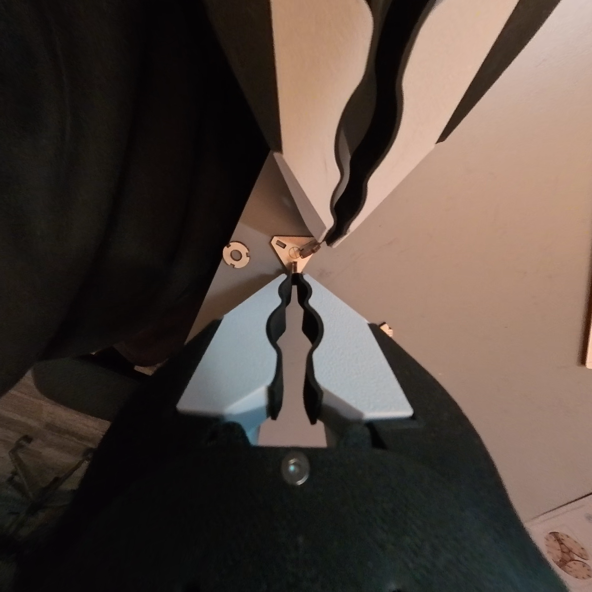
The z-distance from the camera to the spot at <49, 12> is 3.5 in.
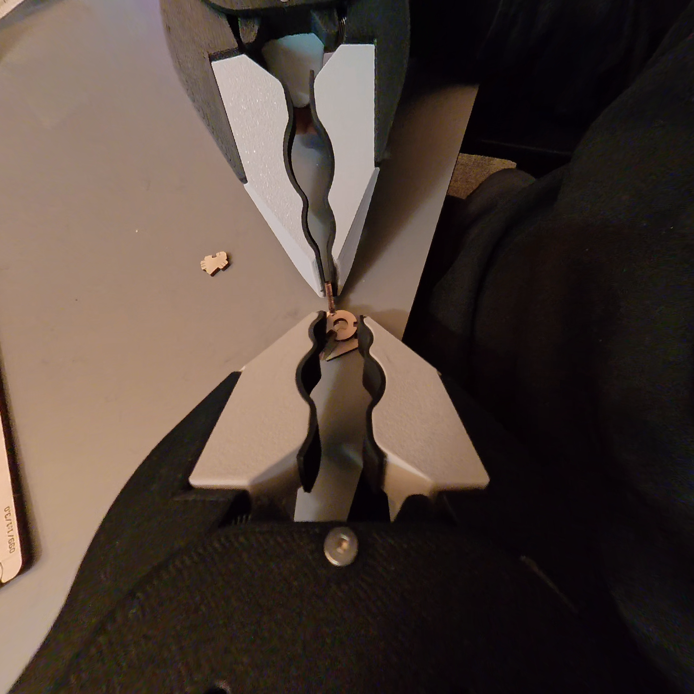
The z-distance from the camera to the small round wooden disc located at <341, 325> is 6.3 in.
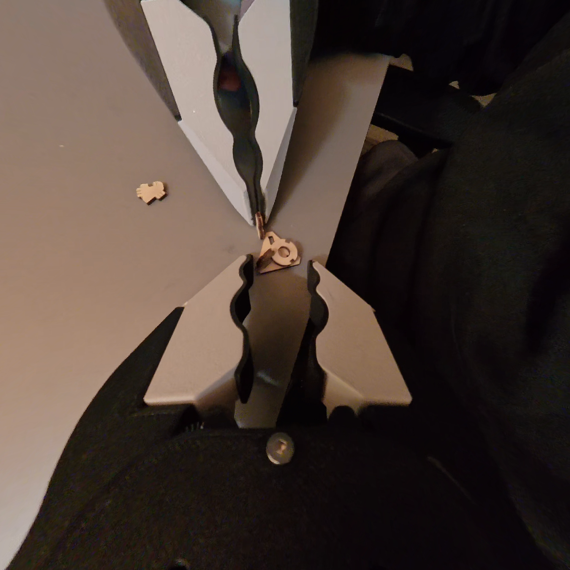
The z-distance from the camera to the wooden assembly located at <278, 254> is 6.2 in.
